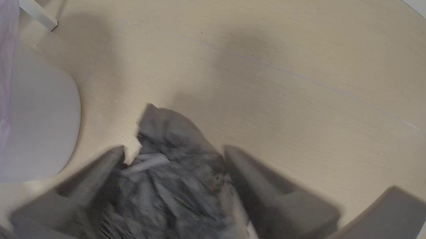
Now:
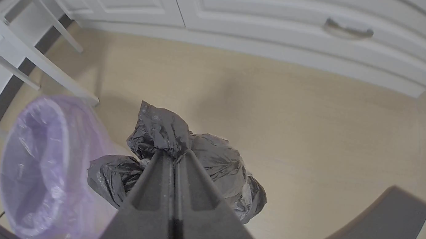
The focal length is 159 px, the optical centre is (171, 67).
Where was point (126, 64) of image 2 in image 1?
out of view
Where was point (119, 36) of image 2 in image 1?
out of view
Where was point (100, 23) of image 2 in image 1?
out of view
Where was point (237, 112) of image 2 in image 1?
[262, 11]
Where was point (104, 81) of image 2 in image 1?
[69, 2]
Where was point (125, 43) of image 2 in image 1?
out of view
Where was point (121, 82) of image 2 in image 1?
out of view
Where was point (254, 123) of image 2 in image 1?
[294, 28]
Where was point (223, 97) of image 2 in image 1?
out of view
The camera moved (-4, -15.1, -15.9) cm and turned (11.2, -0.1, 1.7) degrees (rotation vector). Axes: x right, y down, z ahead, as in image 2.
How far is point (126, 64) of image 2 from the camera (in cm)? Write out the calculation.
Match in image 1: out of view, so can't triangulate
Estimated depth ≈ 58.5 cm
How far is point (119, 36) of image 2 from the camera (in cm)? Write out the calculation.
Match in image 1: out of view, so can't triangulate
Estimated depth ≈ 71.1 cm
